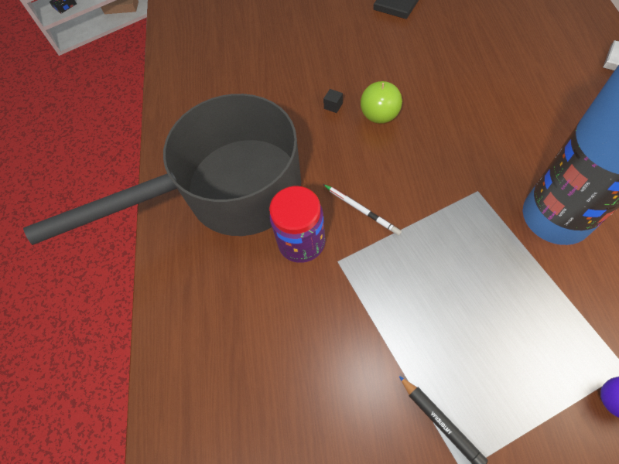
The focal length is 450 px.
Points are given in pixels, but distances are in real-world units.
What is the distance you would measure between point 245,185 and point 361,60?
0.991 feet

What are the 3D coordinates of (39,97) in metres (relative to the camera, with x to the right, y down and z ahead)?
(-1.204, -0.601, 1.983)

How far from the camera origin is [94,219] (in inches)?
20.31

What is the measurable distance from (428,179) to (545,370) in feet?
0.92

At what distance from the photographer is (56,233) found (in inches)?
19.72

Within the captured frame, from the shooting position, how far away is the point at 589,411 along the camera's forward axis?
480 mm

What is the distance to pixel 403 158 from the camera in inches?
25.51

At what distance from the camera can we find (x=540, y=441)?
470mm

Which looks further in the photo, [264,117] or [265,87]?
[265,87]

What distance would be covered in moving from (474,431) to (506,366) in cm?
8.2

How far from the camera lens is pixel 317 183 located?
63.8cm

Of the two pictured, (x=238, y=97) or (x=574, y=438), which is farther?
(x=238, y=97)

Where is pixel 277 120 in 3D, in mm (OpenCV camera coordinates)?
(-44, -153, 609)

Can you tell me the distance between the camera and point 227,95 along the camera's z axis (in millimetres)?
600

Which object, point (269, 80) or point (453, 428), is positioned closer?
point (453, 428)

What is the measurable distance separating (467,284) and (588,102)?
0.36 m

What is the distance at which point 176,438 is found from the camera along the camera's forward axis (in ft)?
1.63
